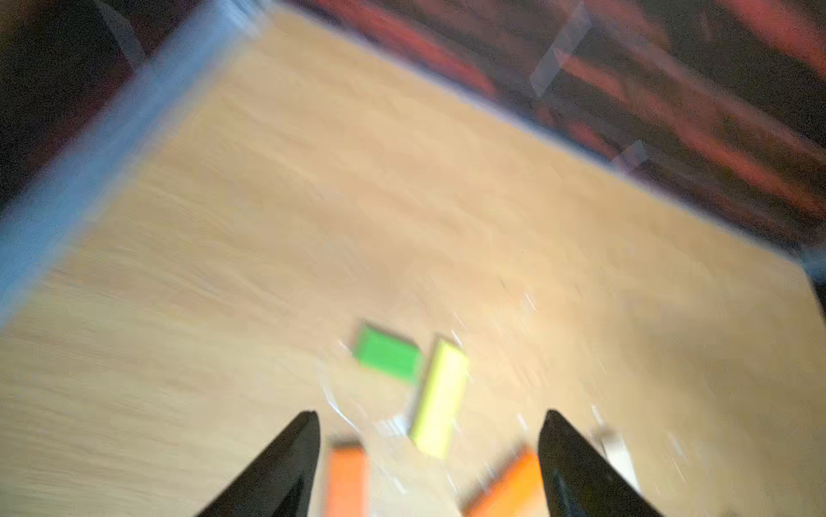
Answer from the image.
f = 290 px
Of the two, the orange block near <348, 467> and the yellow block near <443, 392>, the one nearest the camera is the orange block.
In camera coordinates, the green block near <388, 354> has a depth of 28 centimetres.
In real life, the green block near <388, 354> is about 6 centimetres long.
